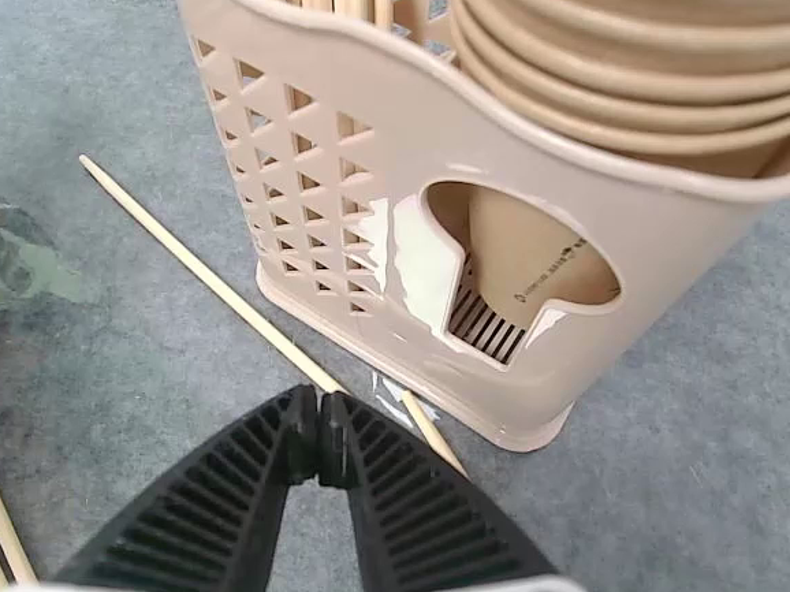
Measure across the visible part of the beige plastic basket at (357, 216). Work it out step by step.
Real size ≈ 13.1 cm
Edges: (192, 42), (655, 318)
Apparent size = √((655 − 192)² + (318 − 42)²) = 539 px
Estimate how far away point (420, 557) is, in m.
0.086
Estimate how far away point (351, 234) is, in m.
0.185
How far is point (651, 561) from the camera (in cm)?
22.1
